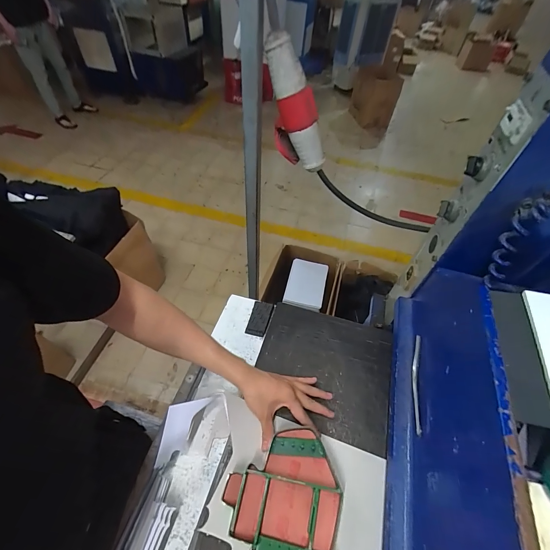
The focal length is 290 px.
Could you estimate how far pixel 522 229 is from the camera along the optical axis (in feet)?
1.233

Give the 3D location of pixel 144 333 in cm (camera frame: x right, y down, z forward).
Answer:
(-20.0, 8.9, 44.2)

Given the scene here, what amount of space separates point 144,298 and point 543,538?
18.64 inches

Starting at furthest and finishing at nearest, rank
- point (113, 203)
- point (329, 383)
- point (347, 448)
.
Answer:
point (113, 203)
point (329, 383)
point (347, 448)

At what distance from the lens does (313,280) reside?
169.6 cm

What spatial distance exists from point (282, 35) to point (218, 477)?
704mm

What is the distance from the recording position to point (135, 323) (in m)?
0.433

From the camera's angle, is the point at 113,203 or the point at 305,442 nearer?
the point at 305,442

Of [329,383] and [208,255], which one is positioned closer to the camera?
[329,383]

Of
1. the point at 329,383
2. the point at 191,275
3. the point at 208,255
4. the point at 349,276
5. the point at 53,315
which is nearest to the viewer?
the point at 53,315

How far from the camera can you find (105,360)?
152.2 cm

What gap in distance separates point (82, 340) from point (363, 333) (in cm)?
161.2

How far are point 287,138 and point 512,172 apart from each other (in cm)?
37.2

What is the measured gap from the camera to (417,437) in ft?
1.248

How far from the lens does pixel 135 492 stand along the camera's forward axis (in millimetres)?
453

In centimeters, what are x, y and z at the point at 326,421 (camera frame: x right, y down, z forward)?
(9.3, 26.3, 51.9)

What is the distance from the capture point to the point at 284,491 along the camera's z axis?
0.433 m

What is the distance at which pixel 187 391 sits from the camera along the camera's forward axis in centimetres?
55.8

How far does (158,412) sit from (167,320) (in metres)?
1.074

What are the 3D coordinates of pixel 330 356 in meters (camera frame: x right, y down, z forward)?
(0.115, 0.170, 0.604)

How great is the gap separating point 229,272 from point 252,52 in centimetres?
157.5

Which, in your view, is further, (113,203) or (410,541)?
(113,203)

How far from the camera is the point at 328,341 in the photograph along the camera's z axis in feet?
2.043
